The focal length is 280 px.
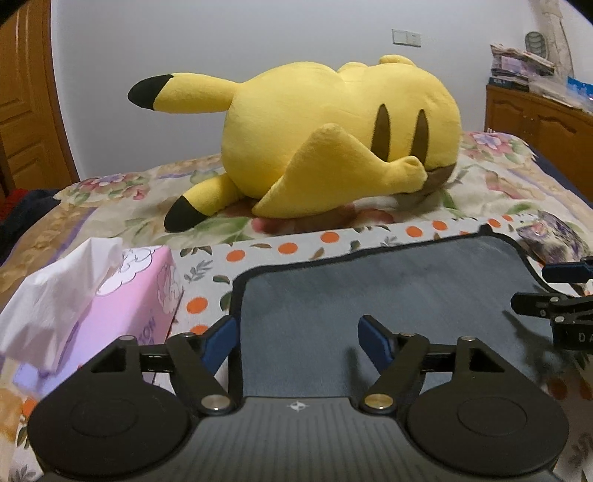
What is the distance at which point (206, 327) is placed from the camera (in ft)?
0.702

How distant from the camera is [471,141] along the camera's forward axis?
66.0 centimetres

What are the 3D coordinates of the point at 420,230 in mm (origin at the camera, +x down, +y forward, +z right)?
(-31, 308, 145)

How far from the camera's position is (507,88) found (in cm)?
103.7

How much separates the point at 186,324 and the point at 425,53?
1.684 meters

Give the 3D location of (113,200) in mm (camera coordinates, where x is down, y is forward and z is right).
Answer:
(-123, 495, -408)

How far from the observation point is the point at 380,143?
35.0 cm

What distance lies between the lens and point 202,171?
1.949 feet

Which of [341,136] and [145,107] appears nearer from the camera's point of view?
[341,136]

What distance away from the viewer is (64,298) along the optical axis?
118mm

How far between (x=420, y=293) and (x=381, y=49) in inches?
57.75

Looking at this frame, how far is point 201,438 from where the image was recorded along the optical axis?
4.6 centimetres

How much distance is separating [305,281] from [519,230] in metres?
0.280

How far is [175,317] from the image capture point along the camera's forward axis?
0.224 metres

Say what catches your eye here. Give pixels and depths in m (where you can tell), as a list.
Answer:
- grey-blue towel (371, 289): 0.222 m
- floral bedspread (111, 208): 0.469 m
- big yellow plush toy (326, 141): 0.260 m
- wooden cabinet (537, 122)
- pink tissue box (122, 297): 0.164 m

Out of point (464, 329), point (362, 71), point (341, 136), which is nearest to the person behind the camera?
point (464, 329)

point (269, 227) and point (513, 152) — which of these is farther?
point (513, 152)

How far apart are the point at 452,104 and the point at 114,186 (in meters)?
0.729
